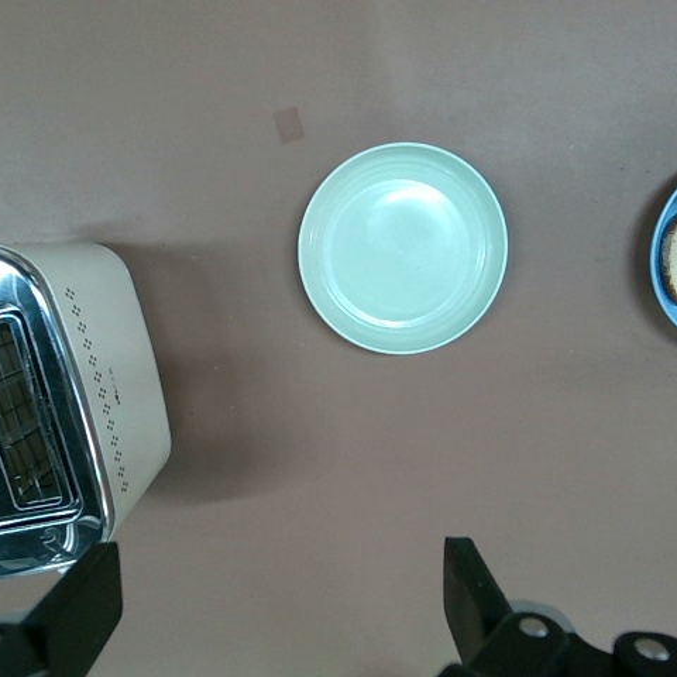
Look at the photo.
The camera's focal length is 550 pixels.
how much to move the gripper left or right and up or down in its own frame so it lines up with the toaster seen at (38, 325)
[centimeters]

left by 18.5 centimeters, up by 5.7 centimeters

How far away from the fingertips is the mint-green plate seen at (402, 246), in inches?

16.3 inches

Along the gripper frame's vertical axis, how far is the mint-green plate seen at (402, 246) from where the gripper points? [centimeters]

up by 12.5 centimeters

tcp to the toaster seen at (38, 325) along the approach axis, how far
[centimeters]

21.7 centimeters

